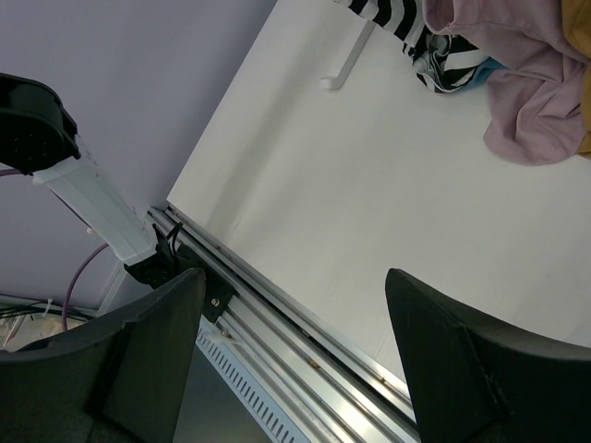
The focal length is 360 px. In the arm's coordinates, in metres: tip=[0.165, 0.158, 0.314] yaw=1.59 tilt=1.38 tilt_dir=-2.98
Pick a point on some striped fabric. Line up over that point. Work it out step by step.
Striped fabric: pixel (446, 60)
Spot straight below the gripper: (475, 348)
Error right in the image ≈ 0.051 m (measured in the arm's xy plane; from this camera angle, the point appears left of the landing spot)
Error up in the image ≈ 0.345 m
Image right, in the arm's axes = (cos(yaw), sin(yaw)) = (cos(1.59), sin(1.59)) = (-0.019, 1.000)
Image up, in the arm's axes = (-sin(yaw), cos(yaw)) = (-1.000, -0.019)
Move = error right × image right + error up × image up = 0.051 × (-0.019, 1.000) + 0.345 × (-1.000, -0.019) = (-0.346, 0.044) m
Target = tip + move = (0.165, 0.158) + (-0.346, 0.044) = (-0.181, 0.202) m
Length of the move = √((-0.346)² + 0.044²) = 0.349 m
Lined up already (within 0.02 m)? 0.349 ≥ 0.02, so no
